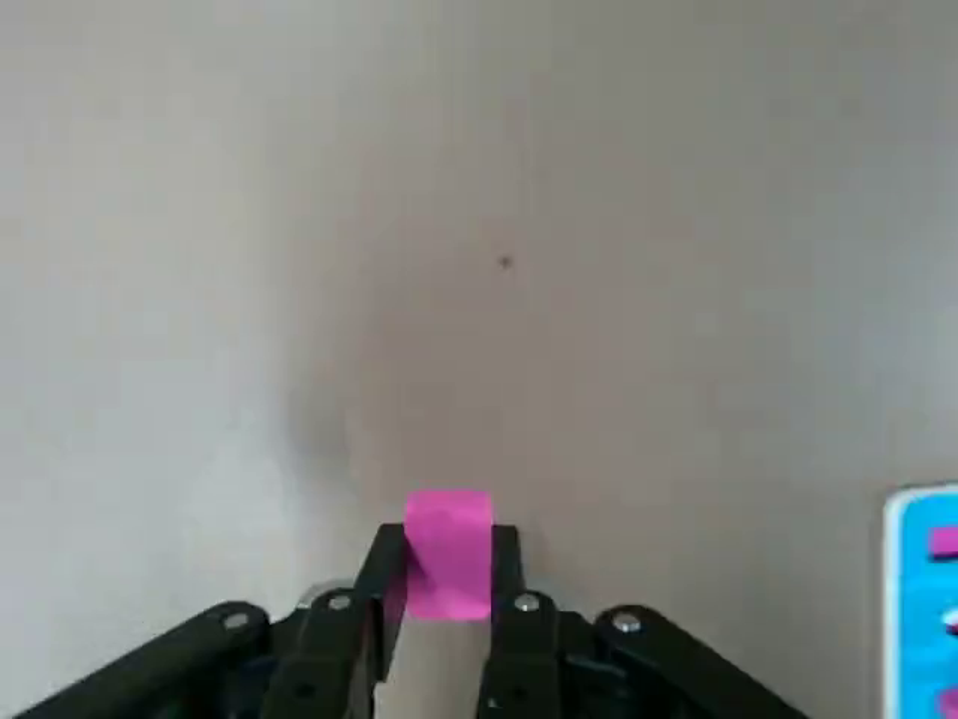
In the wrist camera image, does the gripper need to move up or down to point straight at the pink block seen at x=451, y=520? Answer: I'd say up.
